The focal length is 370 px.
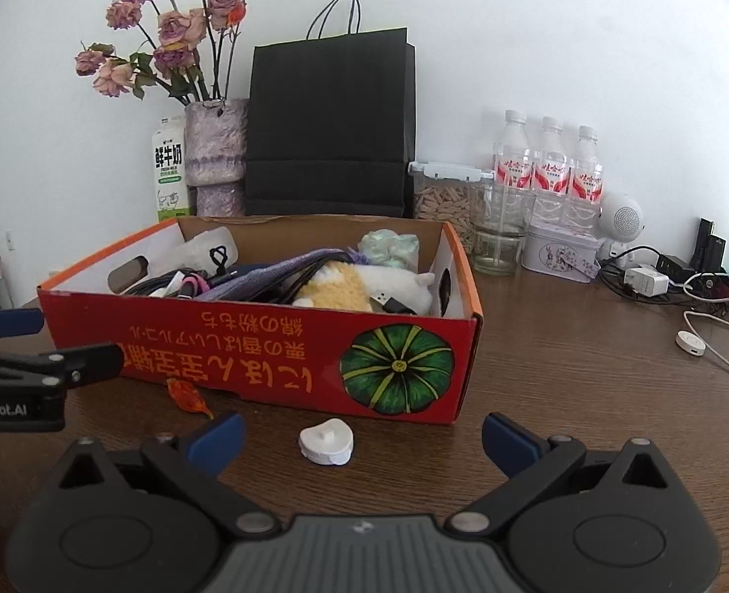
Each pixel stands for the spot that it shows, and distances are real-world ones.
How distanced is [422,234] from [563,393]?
0.725 ft

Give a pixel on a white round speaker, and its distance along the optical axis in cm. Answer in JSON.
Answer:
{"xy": [621, 218], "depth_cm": 46.4}

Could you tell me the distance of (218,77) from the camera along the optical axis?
53.6cm

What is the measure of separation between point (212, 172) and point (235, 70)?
0.24m

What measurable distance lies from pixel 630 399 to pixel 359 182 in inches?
17.01

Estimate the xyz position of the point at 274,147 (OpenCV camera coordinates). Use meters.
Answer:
(-0.139, -0.234, 0.526)

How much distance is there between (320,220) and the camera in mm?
394

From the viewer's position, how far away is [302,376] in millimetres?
198

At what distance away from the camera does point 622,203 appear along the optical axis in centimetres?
46.3

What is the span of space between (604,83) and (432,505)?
66.7 cm

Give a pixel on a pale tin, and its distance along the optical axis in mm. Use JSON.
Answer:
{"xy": [560, 250], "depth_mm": 449}

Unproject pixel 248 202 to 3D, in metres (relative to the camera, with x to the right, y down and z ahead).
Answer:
(-0.188, -0.155, 0.565)

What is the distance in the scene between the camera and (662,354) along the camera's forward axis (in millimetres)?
275

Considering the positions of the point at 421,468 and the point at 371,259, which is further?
the point at 371,259

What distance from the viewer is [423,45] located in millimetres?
505

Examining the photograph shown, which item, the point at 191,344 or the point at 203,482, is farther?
the point at 191,344

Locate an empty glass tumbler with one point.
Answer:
(501, 229)

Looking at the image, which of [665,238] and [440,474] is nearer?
[440,474]

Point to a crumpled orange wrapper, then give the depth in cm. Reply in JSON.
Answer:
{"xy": [185, 393], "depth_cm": 20.2}

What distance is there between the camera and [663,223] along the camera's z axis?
49.7 cm

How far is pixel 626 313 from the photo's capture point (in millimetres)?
361
